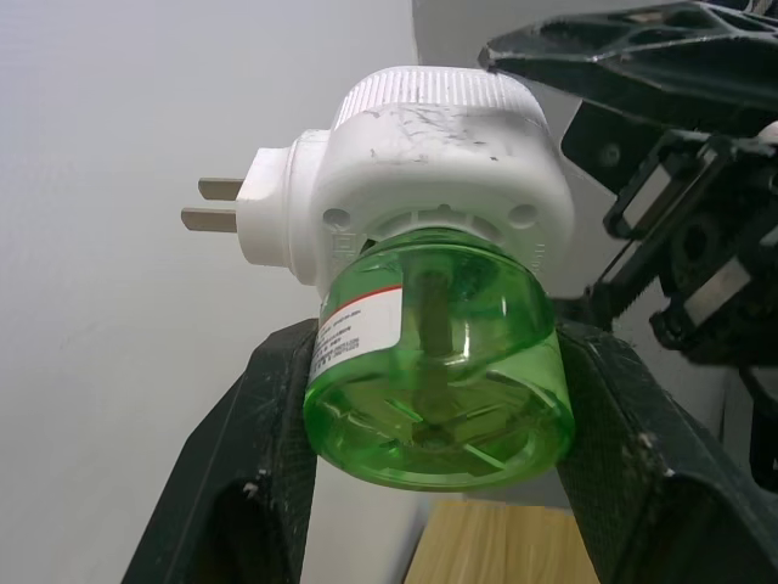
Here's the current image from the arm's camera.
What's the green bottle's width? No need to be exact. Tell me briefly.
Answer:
4 cm or so.
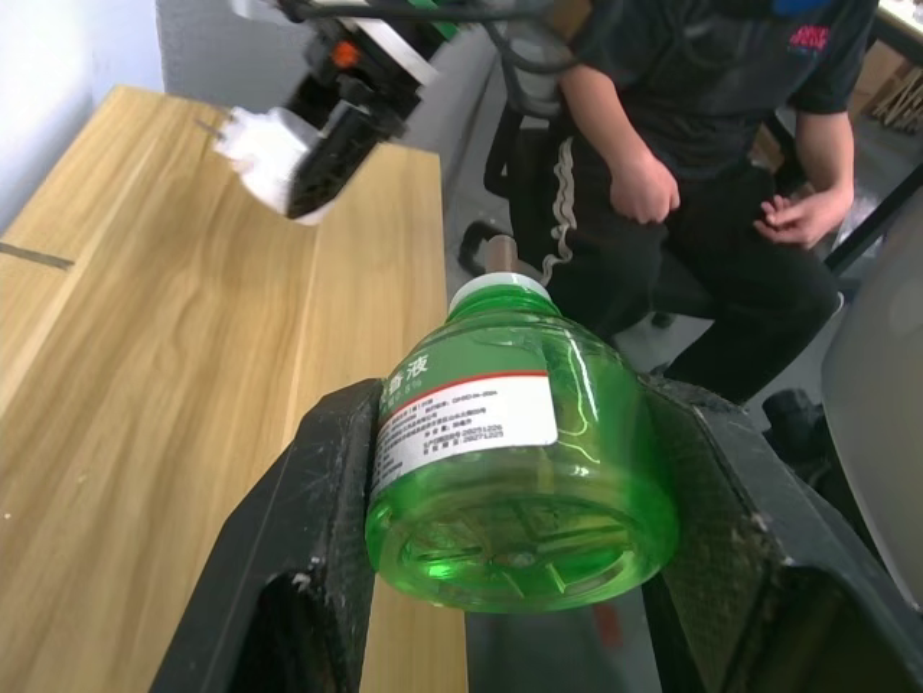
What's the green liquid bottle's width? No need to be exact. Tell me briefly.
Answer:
4 cm or so.
